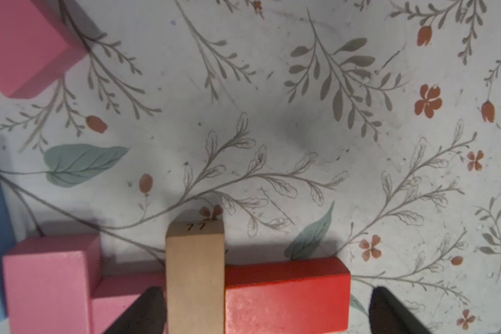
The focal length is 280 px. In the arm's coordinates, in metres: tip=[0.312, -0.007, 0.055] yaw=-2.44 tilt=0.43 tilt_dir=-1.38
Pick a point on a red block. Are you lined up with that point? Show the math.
Red block: pixel (286, 300)
Going straight down, the gripper lands at: (247, 245)
Gap right in the image ≈ 0.016 m
Gap up in the image ≈ -0.019 m
Image right, in the arm's axes = (cos(yaw), sin(yaw)) = (cos(-2.44), sin(-2.44)) = (-0.764, -0.645)
Image up, in the arm's axes = (-sin(yaw), cos(yaw)) = (0.645, -0.764)
Move = gap right × image right + gap up × image up = 0.016 × (-0.764, -0.645) + (-0.019) × (0.645, -0.764) = (-0.024, 0.004) m
Target = tip + move = (0.312, -0.007) + (-0.024, 0.004) = (0.288, -0.003) m
Distance to move = √((-0.024)² + 0.004²) = 0.024 m
Lined up (within 0.02 m)? 0.024 ≥ 0.02, so no
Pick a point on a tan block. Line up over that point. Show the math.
Tan block: pixel (193, 240)
Going straight down, the gripper lands at: (247, 245)
Gap right in the image ≈ -0.025 m
Gap up in the image ≈ 0.011 m
Image right, in the arm's axes = (cos(yaw), sin(yaw)) = (cos(-2.44), sin(-2.44)) = (-0.764, -0.645)
Image up, in the arm's axes = (-sin(yaw), cos(yaw)) = (0.645, -0.764)
Move = gap right × image right + gap up × image up = -0.025 × (-0.764, -0.645) + 0.011 × (0.645, -0.764) = (0.026, 0.008) m
Target = tip + move = (0.312, -0.007) + (0.026, 0.008) = (0.338, 0.001) m
Distance to move = √(0.026² + 0.008²) = 0.027 m
Lined up to begin with (within 0.02 m)? 0.027 ≥ 0.02, so no
